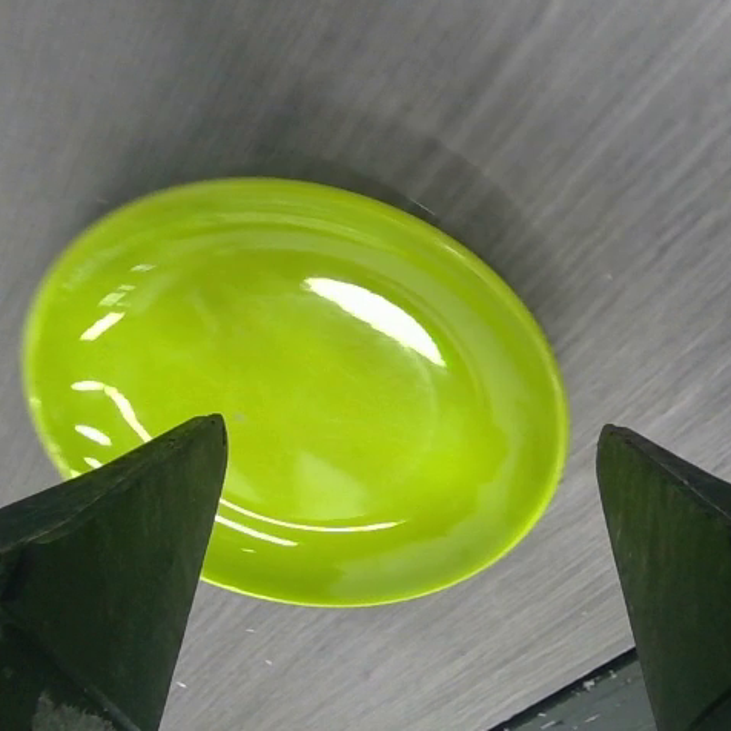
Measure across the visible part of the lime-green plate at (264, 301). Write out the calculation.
True size ≈ 14.7 cm
Edge pixels: (89, 231), (511, 546)
Size in the image = √((511 - 89)² + (546 - 231)²) = 527 px
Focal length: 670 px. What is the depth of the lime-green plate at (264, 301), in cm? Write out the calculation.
Distance = focal length × true size / size in the image = 670 × 14.7 / 527 = 18.7 cm
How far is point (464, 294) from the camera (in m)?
0.164
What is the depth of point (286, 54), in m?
0.147
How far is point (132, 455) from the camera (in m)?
0.119
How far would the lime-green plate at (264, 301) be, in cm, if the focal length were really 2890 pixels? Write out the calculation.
Distance = focal length × true size / size in the image = 2890 × 14.7 / 527 = 80.6 cm
